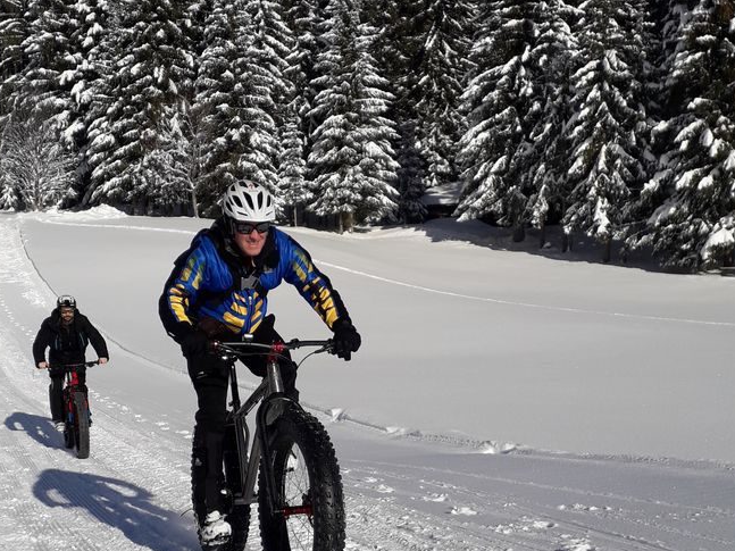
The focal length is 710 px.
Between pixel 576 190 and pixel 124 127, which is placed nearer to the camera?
pixel 576 190

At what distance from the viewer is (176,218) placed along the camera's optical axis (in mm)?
39953

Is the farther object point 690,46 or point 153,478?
point 690,46

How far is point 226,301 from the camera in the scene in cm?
426

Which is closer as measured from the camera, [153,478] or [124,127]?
[153,478]

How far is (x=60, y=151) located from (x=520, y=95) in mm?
31988

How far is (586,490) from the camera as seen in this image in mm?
5747

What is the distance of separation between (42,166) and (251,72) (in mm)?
17911

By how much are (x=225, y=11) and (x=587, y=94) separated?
73.0 feet

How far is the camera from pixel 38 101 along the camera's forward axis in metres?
49.2

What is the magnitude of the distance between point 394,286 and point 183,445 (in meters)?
18.1

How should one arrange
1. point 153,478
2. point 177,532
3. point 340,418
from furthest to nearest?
point 340,418, point 153,478, point 177,532

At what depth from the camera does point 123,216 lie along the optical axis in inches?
1600

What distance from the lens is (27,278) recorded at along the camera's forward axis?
2586 cm

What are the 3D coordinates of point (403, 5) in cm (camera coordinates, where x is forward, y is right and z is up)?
(5437, 267, 2018)

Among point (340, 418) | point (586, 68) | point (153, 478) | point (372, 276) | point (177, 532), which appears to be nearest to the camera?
point (177, 532)

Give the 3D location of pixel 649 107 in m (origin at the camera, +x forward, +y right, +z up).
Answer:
(34.69, 13.24, 7.90)

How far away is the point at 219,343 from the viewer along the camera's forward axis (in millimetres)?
3761

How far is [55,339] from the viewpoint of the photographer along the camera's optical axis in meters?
8.88

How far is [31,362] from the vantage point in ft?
50.5

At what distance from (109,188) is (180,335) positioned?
44.6 m

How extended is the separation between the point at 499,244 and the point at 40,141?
32.4 m

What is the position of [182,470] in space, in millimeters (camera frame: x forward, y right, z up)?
(6936, -1834, -1936)
